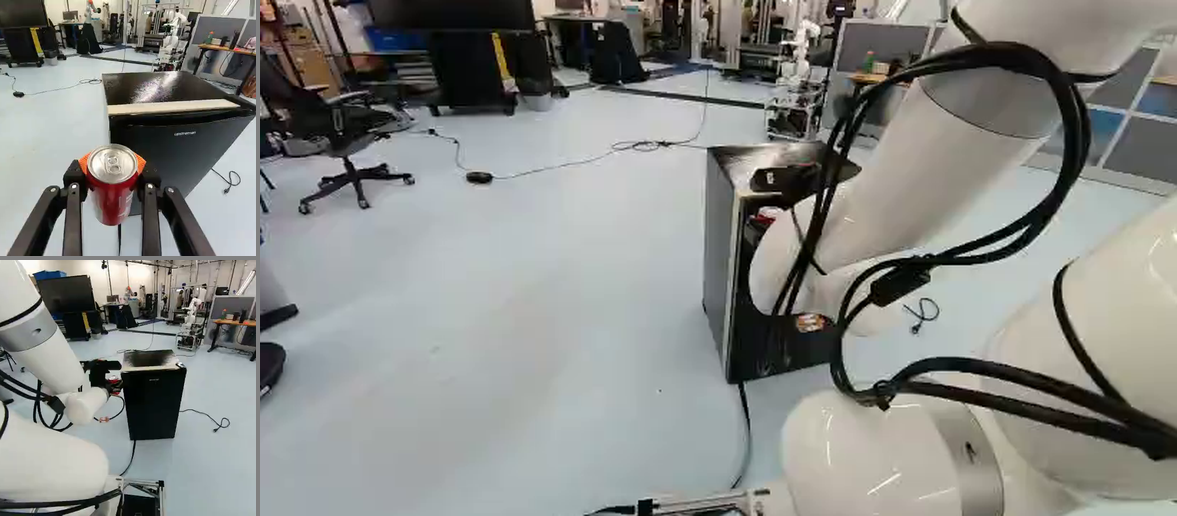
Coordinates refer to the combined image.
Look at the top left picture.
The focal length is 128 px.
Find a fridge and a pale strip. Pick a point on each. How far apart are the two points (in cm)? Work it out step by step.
Fridge: pixel (178, 154), depth ≈ 47.1 cm
Pale strip: pixel (172, 106), depth ≈ 40.5 cm
Gap across the image ≈ 17.3 cm
Depth gap = 47.1 − 40.5 = 6.6 cm
Total distance = √(gap across the image² + depth gap²) = √(17.3² + 6.6²) = 18.5 cm
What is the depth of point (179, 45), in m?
2.693
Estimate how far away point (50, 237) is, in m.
0.771
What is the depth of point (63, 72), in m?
3.359
